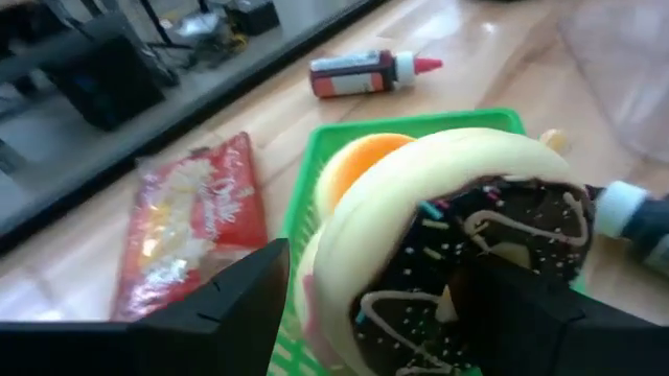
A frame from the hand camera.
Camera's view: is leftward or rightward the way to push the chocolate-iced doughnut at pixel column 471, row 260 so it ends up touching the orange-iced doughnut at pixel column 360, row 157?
Leftward
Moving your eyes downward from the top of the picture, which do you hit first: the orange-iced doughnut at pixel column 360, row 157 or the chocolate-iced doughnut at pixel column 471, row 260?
The orange-iced doughnut
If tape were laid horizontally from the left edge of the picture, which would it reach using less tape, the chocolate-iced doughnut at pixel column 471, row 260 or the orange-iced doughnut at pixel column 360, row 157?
The orange-iced doughnut
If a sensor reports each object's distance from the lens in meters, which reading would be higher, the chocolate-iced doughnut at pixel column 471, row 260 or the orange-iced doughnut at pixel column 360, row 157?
The orange-iced doughnut
